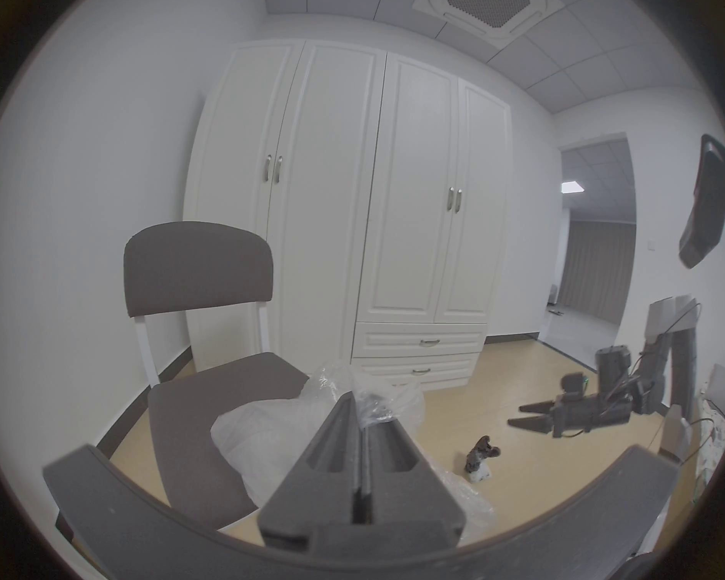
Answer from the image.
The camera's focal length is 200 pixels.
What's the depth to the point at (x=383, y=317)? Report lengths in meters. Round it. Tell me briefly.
It's roughly 0.91 meters from the lens.
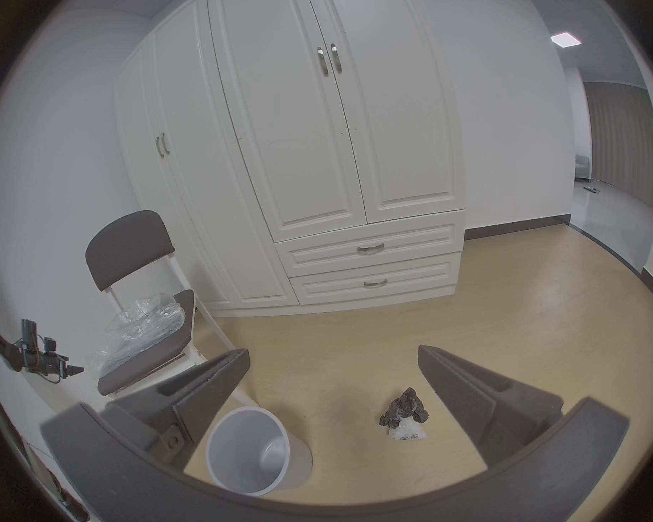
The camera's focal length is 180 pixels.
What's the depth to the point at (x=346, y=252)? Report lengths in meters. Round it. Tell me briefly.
It's roughly 0.75 meters from the lens.
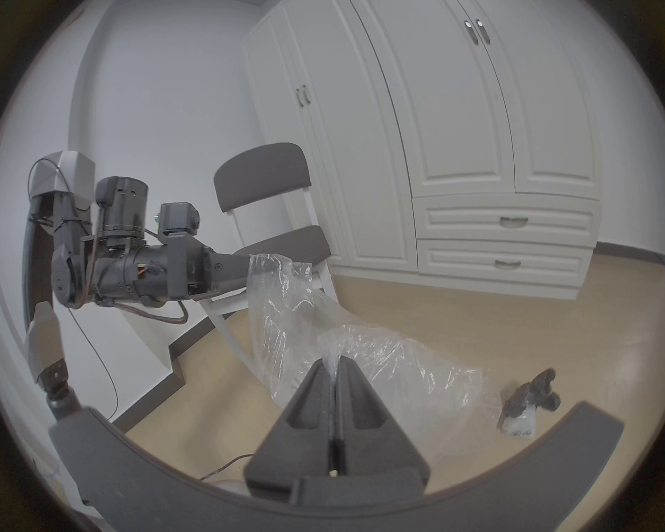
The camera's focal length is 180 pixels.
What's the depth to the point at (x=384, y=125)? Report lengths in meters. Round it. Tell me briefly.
It's roughly 0.58 meters from the lens.
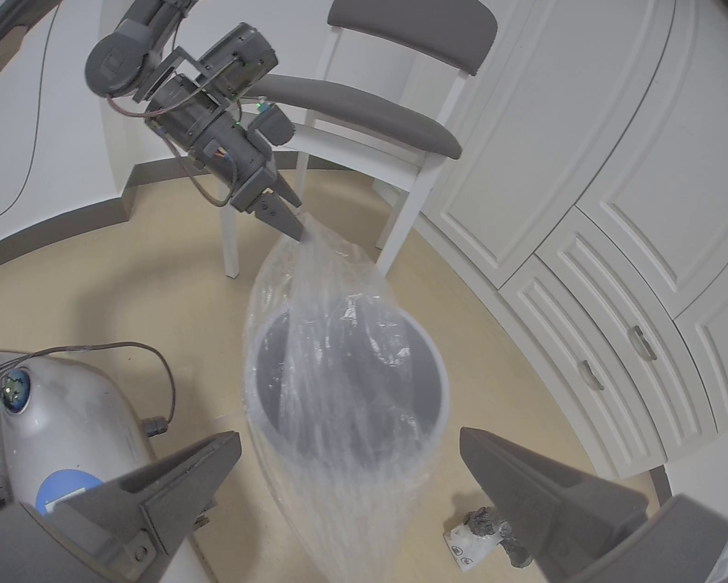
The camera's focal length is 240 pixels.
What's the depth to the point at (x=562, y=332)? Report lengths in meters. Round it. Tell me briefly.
It's roughly 0.60 meters from the lens.
